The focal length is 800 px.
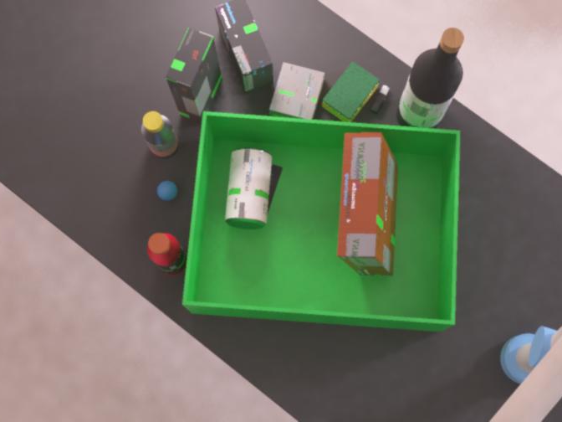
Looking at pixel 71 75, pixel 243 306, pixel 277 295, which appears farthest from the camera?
pixel 71 75

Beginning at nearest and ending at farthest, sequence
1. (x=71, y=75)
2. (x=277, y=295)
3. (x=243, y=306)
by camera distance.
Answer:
(x=243, y=306)
(x=277, y=295)
(x=71, y=75)

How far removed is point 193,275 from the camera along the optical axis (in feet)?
4.04

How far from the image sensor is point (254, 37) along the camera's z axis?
1.31 m

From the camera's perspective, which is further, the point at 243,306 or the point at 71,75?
the point at 71,75

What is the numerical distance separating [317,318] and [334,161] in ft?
0.91

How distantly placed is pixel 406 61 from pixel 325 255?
38.34 inches

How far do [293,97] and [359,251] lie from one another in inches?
13.26

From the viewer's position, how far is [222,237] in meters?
1.32

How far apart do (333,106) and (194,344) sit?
2.773ft

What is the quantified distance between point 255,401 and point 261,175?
2.693 feet

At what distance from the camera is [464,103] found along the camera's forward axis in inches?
82.26

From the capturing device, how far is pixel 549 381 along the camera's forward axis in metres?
0.93

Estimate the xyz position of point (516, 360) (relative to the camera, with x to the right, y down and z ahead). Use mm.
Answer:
(367, 233, 1232)

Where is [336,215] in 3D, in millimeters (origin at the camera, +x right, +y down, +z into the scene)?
(92, 8, 1323)

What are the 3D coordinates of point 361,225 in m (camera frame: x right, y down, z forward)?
(0.116, 0.021, 1.147)

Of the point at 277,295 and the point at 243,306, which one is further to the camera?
the point at 277,295

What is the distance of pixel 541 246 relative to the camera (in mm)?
1310

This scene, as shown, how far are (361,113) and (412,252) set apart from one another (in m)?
0.26

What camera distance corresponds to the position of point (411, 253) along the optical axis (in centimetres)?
130.7

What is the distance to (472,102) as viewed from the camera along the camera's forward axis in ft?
6.86

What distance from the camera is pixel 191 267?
1207mm
